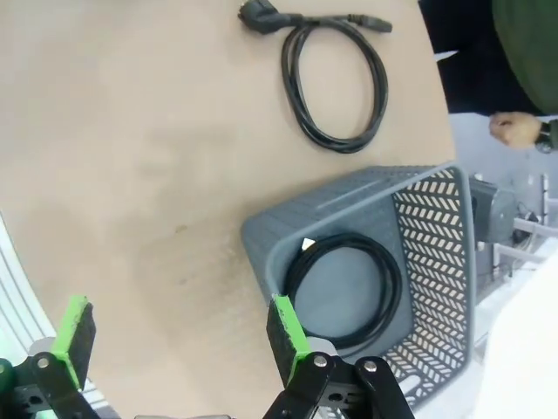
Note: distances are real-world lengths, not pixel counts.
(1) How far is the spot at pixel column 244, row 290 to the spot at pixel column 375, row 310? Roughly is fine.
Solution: From the spot at pixel column 244, row 290 to the spot at pixel column 375, row 310 it is 204mm.
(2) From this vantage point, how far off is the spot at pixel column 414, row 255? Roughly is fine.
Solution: From the viewpoint of this photo, the spot at pixel column 414, row 255 is 406mm away.
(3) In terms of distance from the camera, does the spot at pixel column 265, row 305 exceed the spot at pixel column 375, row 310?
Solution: No.
